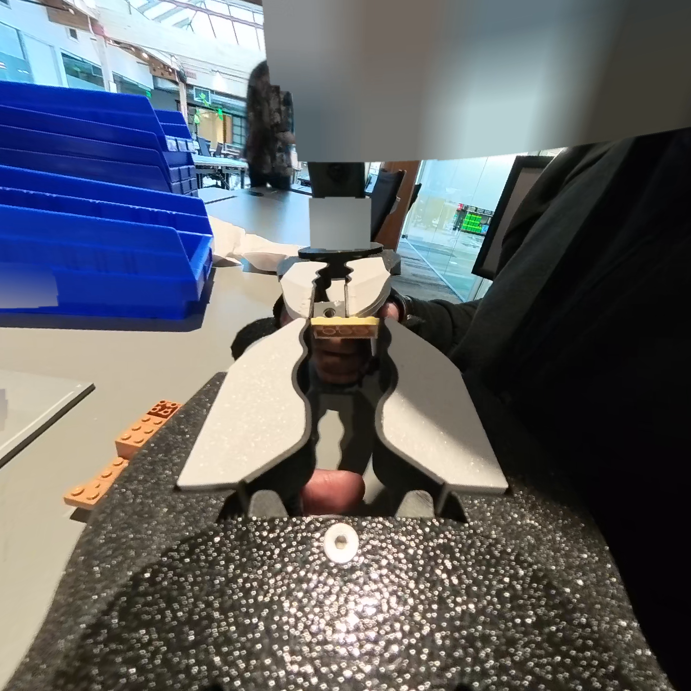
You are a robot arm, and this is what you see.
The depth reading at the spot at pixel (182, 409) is 79 mm.
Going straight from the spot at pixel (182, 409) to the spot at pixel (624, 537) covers 207 mm.
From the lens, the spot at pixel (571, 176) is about 264 mm away.
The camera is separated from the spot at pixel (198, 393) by 84 mm.
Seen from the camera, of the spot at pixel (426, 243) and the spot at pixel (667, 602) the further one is the spot at pixel (426, 243).
